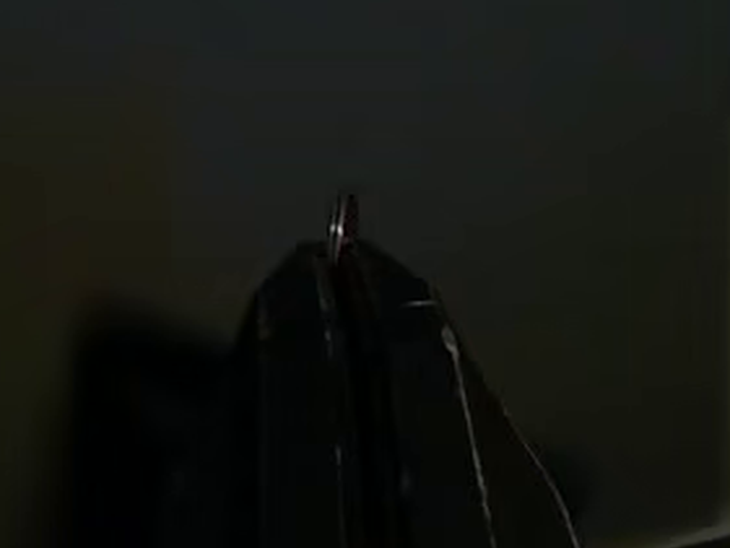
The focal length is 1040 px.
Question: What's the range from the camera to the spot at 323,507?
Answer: Approximately 0.073 m.

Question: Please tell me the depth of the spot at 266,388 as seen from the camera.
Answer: 0.083 m.

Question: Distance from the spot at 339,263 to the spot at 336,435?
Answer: roughly 0.028 m

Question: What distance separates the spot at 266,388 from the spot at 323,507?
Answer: Around 0.013 m, point to point.

